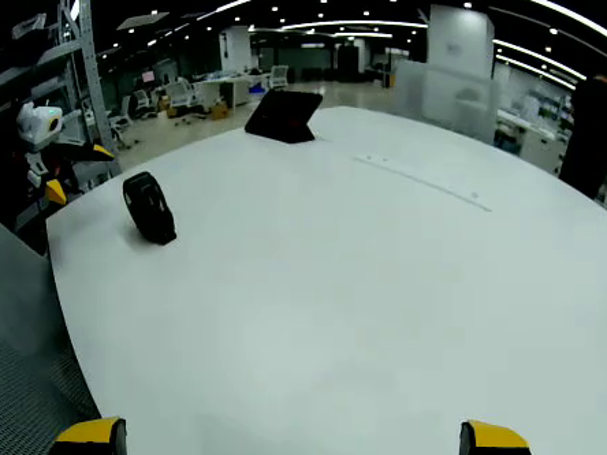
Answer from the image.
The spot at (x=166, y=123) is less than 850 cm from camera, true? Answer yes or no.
yes

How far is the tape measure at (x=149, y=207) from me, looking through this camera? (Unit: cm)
about 34.3 cm

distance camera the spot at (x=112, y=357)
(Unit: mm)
about 204 mm

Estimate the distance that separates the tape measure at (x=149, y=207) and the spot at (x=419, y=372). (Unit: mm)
about 360 mm

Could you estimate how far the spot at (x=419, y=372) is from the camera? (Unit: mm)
about 200 mm

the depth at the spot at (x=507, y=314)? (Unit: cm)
about 24.8 cm

